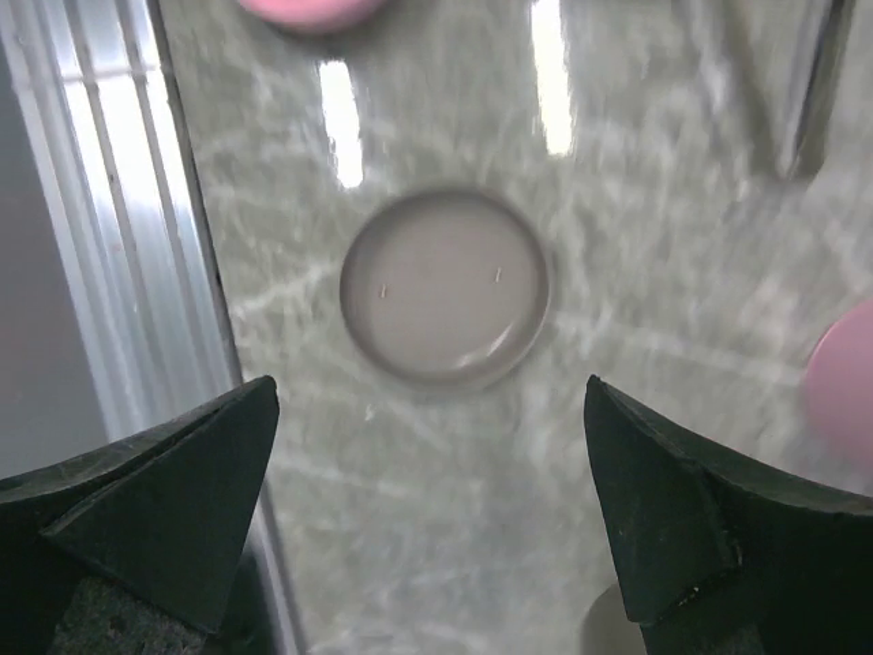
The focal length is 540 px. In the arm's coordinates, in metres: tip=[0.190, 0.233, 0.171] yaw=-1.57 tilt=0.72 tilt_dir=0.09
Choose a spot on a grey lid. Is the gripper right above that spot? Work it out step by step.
Grey lid: at (446, 280)
Where the gripper would land: (464, 311)
Offset right in the picture ≈ -0.010 m
Offset up in the picture ≈ 0.017 m
Picture right, in the arm's axes = (cos(yaw), sin(yaw)) = (cos(-1.57), sin(-1.57)) = (0.001, -1.000)
Picture up, in the arm's axes = (-sin(yaw), cos(yaw)) = (1.000, 0.001)
Move = offset right · picture right + offset up · picture up = -0.010 · (0.001, -1.000) + 0.017 · (1.000, 0.001) = (0.017, 0.010) m
Target = tip + move = (0.190, 0.233) + (0.017, 0.010) = (0.207, 0.243) m
Distance to move = √(0.017² + 0.010²) = 0.01972 m
Lined up (within 0.02 m)? 0.01972 < 0.02, so yes
